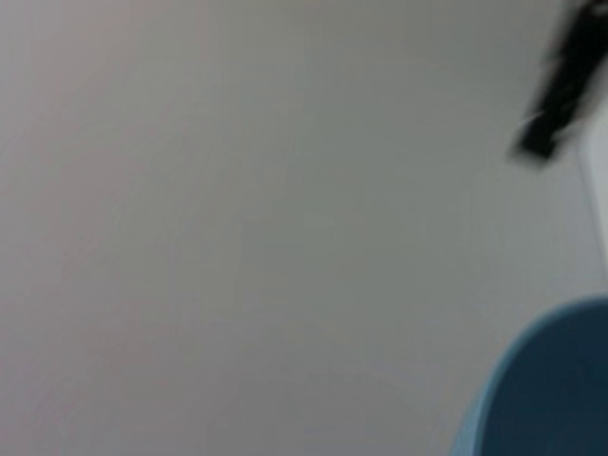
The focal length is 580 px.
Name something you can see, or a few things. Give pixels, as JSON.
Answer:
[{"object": "bowl", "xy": [551, 389]}]

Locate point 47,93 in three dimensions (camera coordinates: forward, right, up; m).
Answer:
(0.599, -0.256, 0.141)

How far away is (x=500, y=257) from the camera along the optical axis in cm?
59.2

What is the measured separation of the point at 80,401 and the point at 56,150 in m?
0.251

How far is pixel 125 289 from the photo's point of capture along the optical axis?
1.595 ft

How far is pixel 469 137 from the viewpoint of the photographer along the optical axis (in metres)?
0.698

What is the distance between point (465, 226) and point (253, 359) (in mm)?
276

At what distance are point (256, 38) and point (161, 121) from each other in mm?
194

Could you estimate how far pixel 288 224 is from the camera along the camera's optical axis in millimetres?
563

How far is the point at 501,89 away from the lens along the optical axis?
2.515ft

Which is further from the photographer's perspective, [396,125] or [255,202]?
[396,125]

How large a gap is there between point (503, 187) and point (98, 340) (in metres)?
0.459

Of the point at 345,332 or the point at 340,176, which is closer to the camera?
the point at 345,332

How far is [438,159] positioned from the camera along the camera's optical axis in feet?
2.180

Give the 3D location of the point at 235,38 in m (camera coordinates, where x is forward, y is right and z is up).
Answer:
(0.723, -0.078, 0.239)

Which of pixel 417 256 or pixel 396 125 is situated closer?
pixel 417 256

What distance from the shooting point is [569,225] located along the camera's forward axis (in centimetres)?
64.4

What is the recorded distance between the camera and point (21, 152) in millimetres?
546
